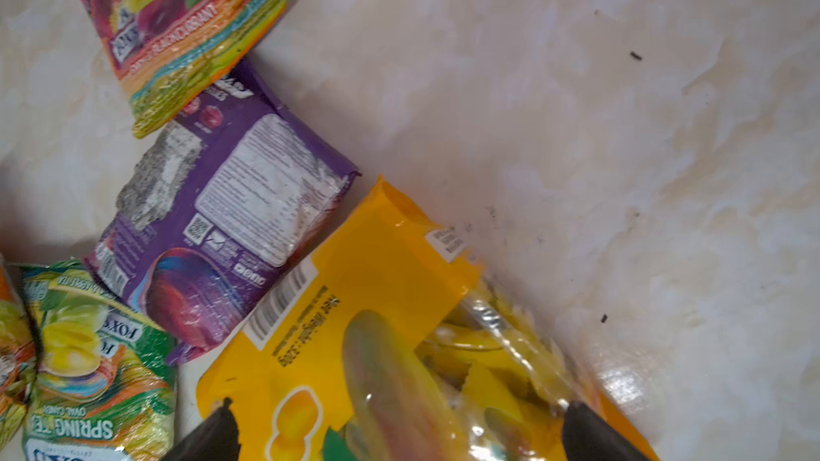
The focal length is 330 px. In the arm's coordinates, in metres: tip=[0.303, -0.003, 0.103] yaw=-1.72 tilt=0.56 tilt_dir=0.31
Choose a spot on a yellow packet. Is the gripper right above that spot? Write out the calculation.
Yellow packet: at (387, 341)
Going straight down, the gripper lands at: (415, 384)
Offset right in the picture ≈ -0.011 m
Offset up in the picture ≈ 0.013 m
Picture right, in the arm's axes = (cos(yaw), sin(yaw)) = (cos(-1.72), sin(-1.72)) = (-0.149, -0.989)
Picture up, in the arm's axes = (-sin(yaw), cos(yaw)) = (0.989, -0.149)
Move = offset right × picture right + offset up × picture up = -0.011 × (-0.149, -0.989) + 0.013 × (0.989, -0.149) = (0.014, 0.009) m
Target = tip + move = (0.303, -0.003) + (0.014, 0.009) = (0.317, 0.006) m
Distance to move = √(0.014² + 0.009²) = 0.017 m
Lined up (within 0.02 m)? 0.017 < 0.02, so yes
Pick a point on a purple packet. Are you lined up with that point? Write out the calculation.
Purple packet: at (239, 184)
Going straight down, the gripper lands at: (415, 384)
Offset right in the picture ≈ -0.096 m
Offset up in the picture ≈ 0.077 m
Picture right, in the arm's axes = (cos(yaw), sin(yaw)) = (cos(-1.72), sin(-1.72)) = (-0.149, -0.989)
Picture up, in the arm's axes = (-sin(yaw), cos(yaw)) = (0.989, -0.149)
Move = offset right × picture right + offset up × picture up = -0.096 × (-0.149, -0.989) + 0.077 × (0.989, -0.149) = (0.090, 0.083) m
Target = tip + move = (0.303, -0.003) + (0.090, 0.083) = (0.393, 0.080) m
Distance to move = √(0.090² + 0.083²) = 0.122 m
Lined up (within 0.02 m)? 0.122 ≥ 0.02, so no
